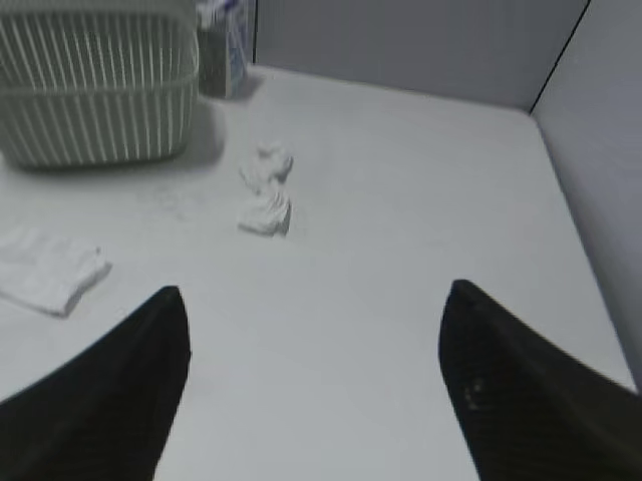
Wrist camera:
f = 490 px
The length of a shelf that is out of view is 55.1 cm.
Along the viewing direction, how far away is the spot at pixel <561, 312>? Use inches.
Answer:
18 in
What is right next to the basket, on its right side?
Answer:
A small upright box
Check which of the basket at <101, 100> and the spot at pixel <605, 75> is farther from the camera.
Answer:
the spot at pixel <605, 75>
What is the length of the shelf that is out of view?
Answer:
The shelf is 55.1 cm long.
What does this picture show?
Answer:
A pale surface with a slatted basket and a box at the back, a few small crumpled cloth-like items, and two dark gripper fingers in the foreground.
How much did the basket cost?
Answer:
I can't tell the basket's price from the photo.
